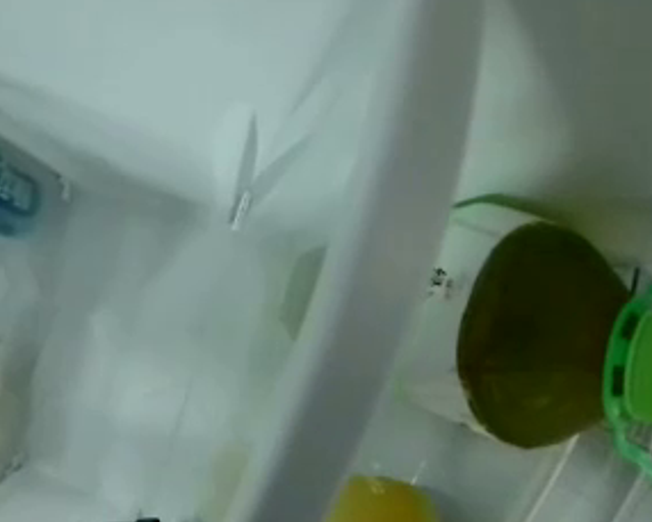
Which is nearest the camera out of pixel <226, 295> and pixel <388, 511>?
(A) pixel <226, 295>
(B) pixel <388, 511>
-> B
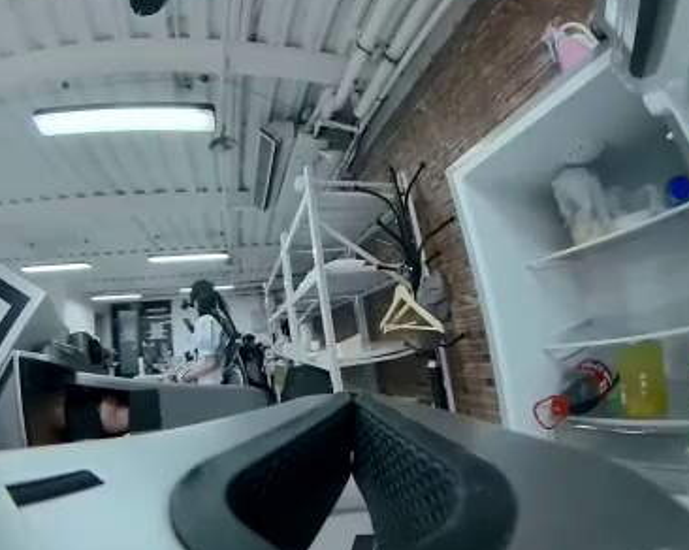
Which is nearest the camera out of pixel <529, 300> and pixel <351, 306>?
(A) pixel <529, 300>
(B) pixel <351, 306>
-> A
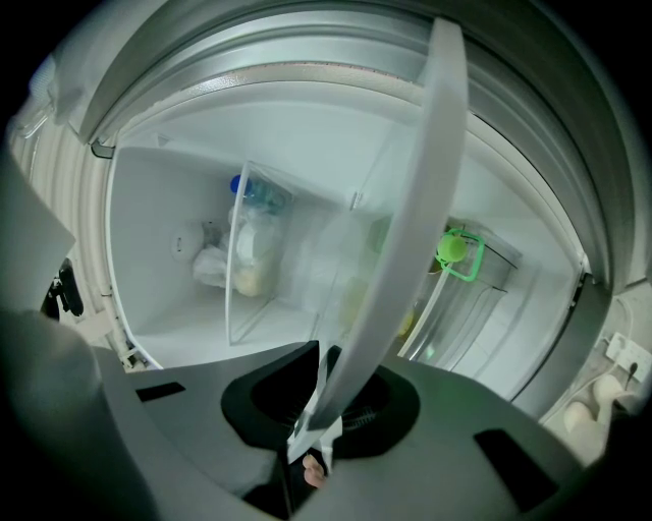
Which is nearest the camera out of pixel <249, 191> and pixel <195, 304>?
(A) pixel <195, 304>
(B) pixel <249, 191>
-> B
